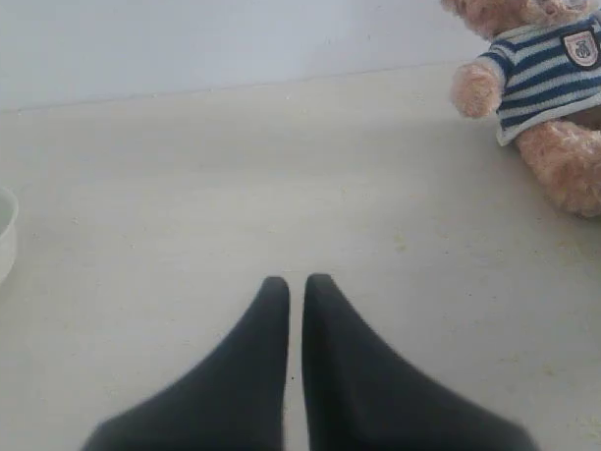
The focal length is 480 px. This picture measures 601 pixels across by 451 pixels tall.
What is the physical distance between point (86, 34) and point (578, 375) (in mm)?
626

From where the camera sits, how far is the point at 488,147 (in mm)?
491

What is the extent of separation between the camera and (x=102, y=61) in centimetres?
62.6

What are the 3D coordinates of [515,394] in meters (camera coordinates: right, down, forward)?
(0.124, 0.097, 0.287)

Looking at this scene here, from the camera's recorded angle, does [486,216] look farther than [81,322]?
Yes

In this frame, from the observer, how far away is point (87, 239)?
1.403ft

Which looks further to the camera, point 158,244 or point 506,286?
point 158,244

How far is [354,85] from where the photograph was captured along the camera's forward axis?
0.642 meters

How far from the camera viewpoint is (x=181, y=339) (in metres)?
0.331

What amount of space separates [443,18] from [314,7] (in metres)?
0.174

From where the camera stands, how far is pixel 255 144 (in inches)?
21.13

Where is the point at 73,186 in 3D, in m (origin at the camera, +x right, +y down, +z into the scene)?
(-0.234, -0.041, 0.499)

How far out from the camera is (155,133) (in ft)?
1.898

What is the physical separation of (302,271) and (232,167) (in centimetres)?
17.8

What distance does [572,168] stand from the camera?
379mm

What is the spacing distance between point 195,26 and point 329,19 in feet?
0.563

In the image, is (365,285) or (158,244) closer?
(365,285)

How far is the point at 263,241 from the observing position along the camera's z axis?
40.6cm

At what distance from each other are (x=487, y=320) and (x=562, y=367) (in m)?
0.049

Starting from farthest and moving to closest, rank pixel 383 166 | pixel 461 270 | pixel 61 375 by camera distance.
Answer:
pixel 383 166 → pixel 461 270 → pixel 61 375

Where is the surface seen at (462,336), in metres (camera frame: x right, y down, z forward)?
(0.105, 0.072, 0.319)

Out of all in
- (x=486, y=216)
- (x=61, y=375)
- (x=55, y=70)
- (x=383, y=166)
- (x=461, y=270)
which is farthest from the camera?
(x=55, y=70)

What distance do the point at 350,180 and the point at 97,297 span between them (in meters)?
0.243
